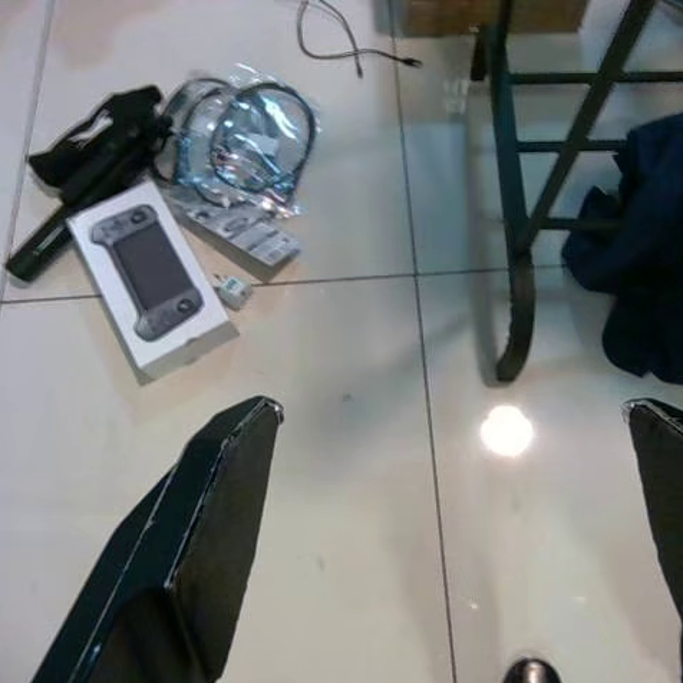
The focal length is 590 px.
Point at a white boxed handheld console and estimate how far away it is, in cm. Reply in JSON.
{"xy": [168, 314], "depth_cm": 72.8}
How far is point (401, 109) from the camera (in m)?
0.909
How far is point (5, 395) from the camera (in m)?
0.743
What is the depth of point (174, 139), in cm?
84.4
